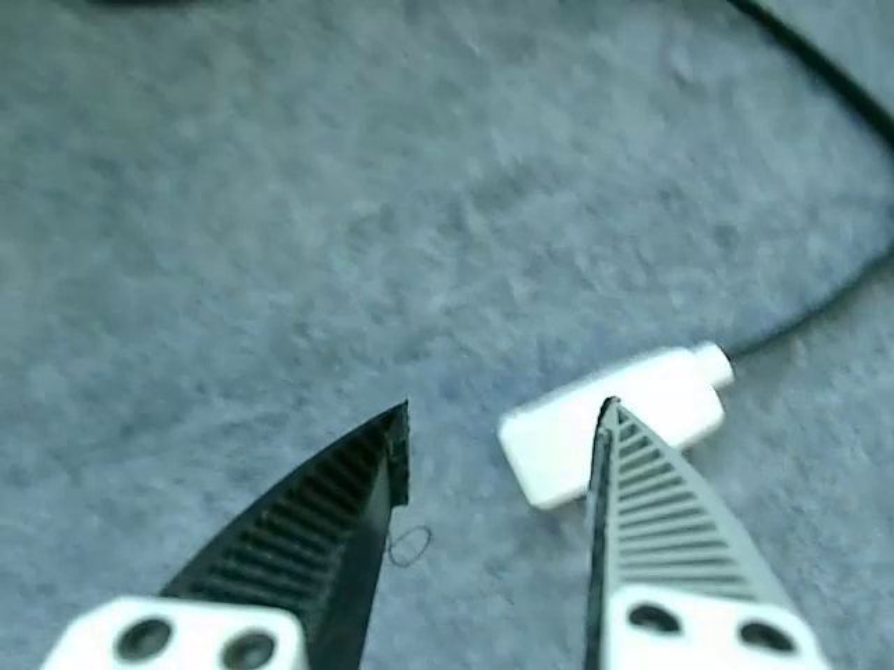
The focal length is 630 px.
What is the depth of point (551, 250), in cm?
17.0
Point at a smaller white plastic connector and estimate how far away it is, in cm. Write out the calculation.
Position in the image: (668, 387)
Edge pixels: (513, 468), (730, 369)
Size in the image = √((730 - 513)² + (468 - 369)²) = 239 px
Physical size ≈ 5.7 cm
Distance = focal length · physical size / size in the image = 630 · 5.7 / 239 = 15.0 cm
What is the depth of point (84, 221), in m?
0.204
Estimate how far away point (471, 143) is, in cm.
17.6
